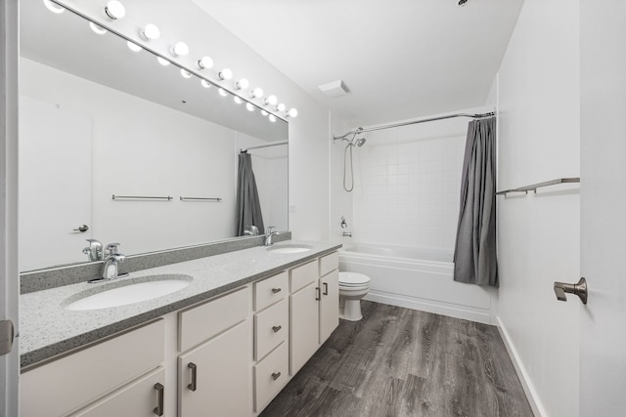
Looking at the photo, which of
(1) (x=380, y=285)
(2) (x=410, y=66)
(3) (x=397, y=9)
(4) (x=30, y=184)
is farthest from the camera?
(1) (x=380, y=285)

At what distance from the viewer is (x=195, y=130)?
5.02 ft

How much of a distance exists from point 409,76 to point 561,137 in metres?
1.60

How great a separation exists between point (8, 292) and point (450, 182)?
12.2 ft

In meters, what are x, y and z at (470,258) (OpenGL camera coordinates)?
(1.56, -0.49, -2.42)

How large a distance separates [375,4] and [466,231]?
216 centimetres

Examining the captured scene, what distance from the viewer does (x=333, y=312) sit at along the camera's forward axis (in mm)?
2012

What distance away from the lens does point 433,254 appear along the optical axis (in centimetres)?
333

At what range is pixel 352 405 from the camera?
1400 millimetres

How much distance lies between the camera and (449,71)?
7.36 ft

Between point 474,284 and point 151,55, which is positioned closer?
point 151,55

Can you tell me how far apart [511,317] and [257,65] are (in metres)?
2.79

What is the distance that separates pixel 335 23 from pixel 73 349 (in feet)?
6.79

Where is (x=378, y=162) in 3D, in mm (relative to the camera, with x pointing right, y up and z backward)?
(997, 705, -3752)

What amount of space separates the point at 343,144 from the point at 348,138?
0.19 meters

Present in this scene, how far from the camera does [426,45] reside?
1.87 metres

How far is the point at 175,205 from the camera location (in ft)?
4.67

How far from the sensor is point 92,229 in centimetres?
110

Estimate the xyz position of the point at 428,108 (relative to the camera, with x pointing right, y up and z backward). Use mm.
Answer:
(1474, 1269, -3113)

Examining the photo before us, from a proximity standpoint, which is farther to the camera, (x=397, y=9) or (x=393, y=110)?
(x=393, y=110)

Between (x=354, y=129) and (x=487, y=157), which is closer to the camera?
(x=487, y=157)

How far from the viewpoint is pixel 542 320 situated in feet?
4.14

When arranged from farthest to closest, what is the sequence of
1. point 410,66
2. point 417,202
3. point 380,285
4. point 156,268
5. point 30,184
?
1. point 417,202
2. point 380,285
3. point 410,66
4. point 156,268
5. point 30,184
